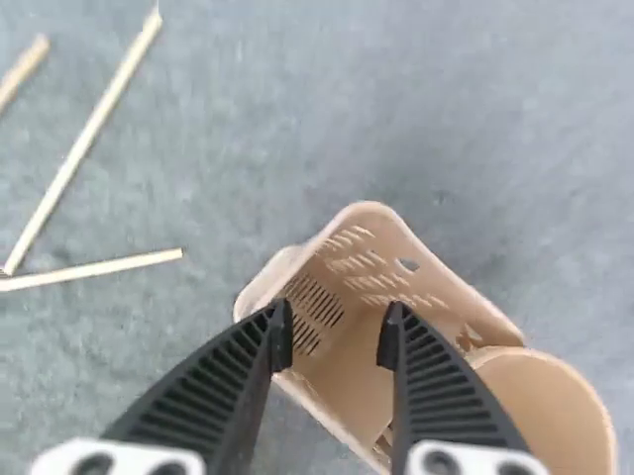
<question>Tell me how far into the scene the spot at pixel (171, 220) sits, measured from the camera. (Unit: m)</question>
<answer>0.300 m or so.</answer>
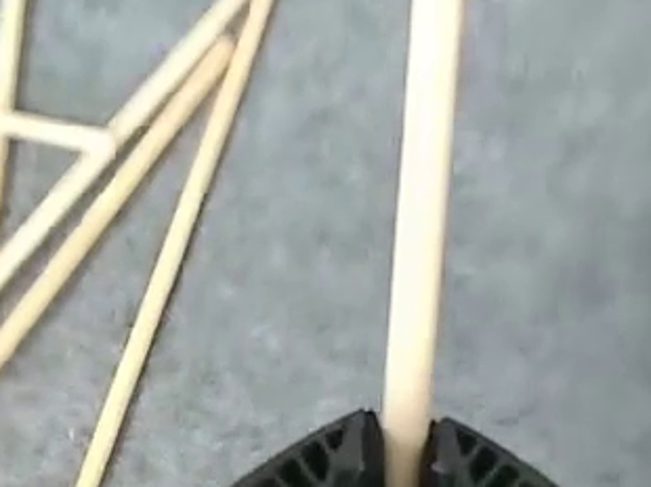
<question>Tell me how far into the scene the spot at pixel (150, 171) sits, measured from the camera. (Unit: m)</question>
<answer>0.286 m or so.</answer>
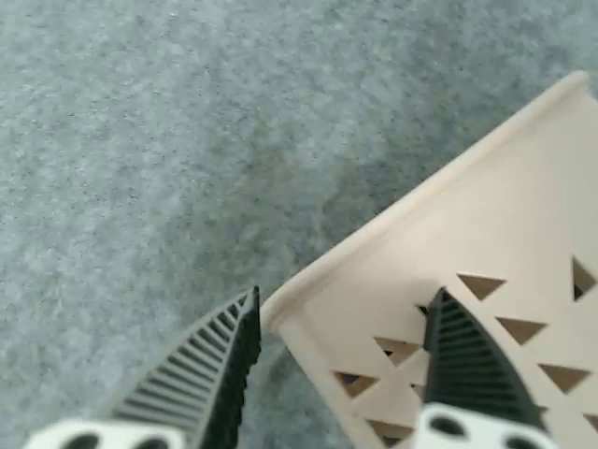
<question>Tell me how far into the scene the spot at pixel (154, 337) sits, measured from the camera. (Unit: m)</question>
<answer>0.183 m or so.</answer>
